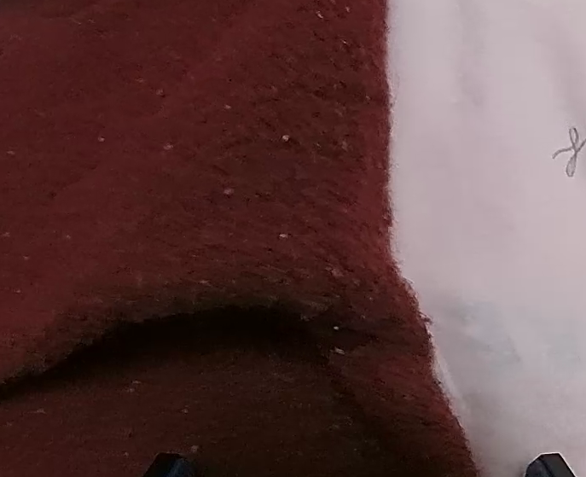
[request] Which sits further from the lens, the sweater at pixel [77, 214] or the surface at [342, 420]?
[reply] The sweater at pixel [77, 214] is further.
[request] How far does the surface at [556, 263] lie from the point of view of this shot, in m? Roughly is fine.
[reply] The depth is 0.13 meters.
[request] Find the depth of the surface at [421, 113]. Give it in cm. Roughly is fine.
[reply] That's 16 centimeters.
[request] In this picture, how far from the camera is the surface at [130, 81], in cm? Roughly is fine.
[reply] 17 centimeters, roughly.
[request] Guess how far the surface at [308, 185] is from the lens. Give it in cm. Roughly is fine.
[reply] 13 centimeters, roughly.
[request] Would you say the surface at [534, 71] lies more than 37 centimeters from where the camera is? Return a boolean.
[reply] False
